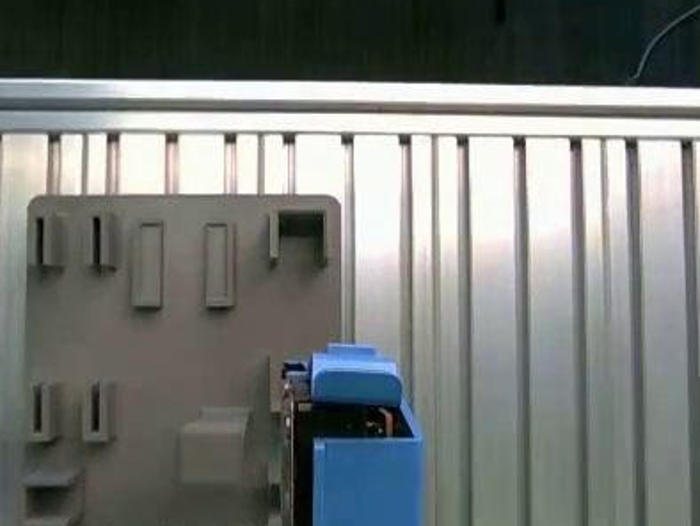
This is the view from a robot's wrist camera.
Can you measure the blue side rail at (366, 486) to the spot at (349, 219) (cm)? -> Approximately 36.5 centimeters.
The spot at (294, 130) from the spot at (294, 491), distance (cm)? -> Approximately 37.9 centimeters.
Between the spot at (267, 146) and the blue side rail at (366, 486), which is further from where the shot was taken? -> The spot at (267, 146).
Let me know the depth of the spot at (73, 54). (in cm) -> Approximately 129.8 centimeters.
